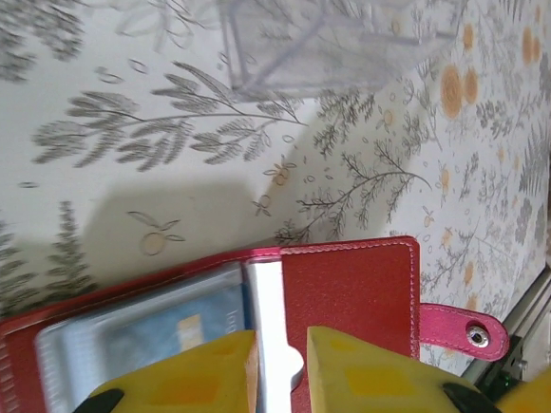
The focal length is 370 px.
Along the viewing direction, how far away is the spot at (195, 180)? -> 0.136 meters or so.
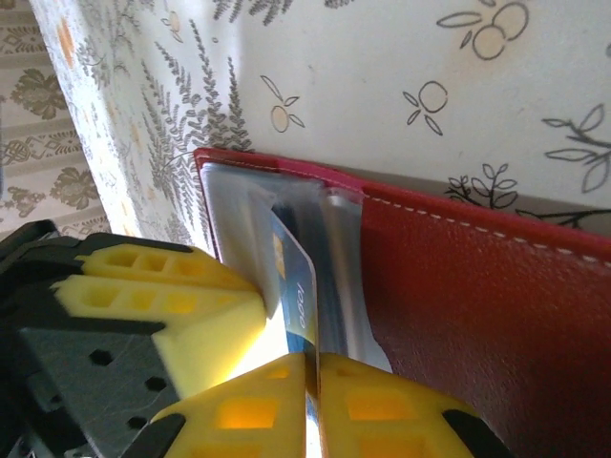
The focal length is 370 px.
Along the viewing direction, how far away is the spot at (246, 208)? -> 0.125 meters or so.
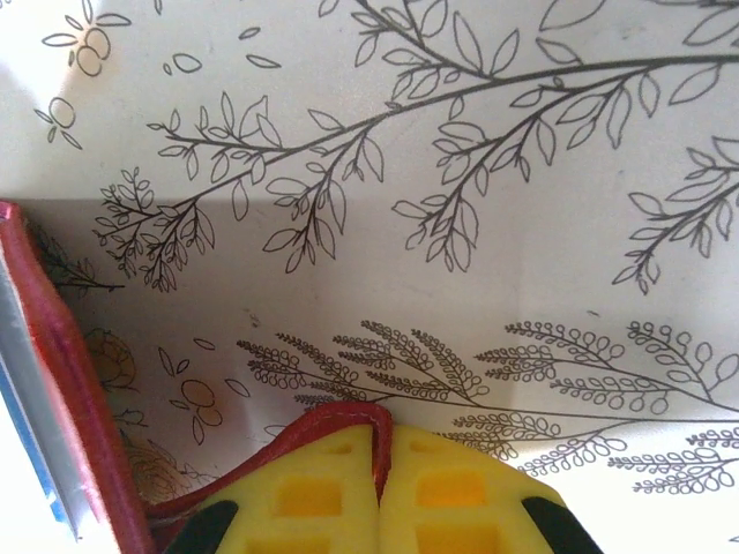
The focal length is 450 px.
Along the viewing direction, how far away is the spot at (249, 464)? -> 0.104 meters or so.
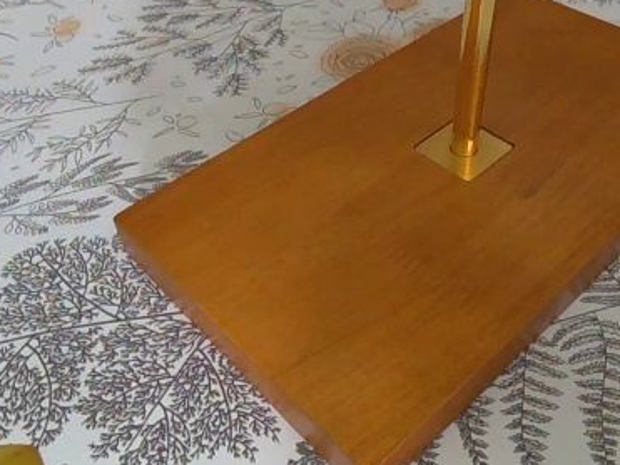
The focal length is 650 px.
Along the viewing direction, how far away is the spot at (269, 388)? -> 0.177 meters or so.
